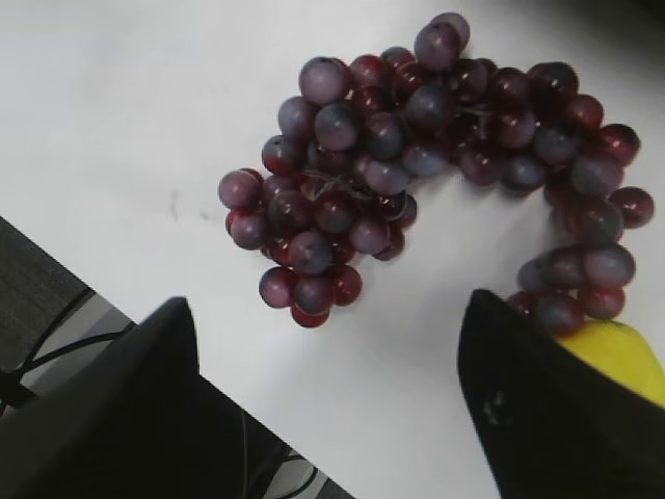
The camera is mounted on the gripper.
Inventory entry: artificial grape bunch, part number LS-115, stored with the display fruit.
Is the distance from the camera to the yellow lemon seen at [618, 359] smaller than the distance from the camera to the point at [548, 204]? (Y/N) Y
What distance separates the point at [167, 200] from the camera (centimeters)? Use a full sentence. The range from the camera to the point at [167, 200] is 27.0 cm.
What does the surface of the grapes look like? Smooth and shiny
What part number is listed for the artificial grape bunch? LS-115
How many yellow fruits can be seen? There is one yellow fruit.
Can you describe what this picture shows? Dark red and purple grapes lie on a white surface beside a partly visible yellow fruit, with two dark gripper fingers in the foreground.
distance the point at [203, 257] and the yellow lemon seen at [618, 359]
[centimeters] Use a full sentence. Measured in 3D, the distance from the point at [203, 257] to the yellow lemon seen at [618, 359] is 19.6 cm.
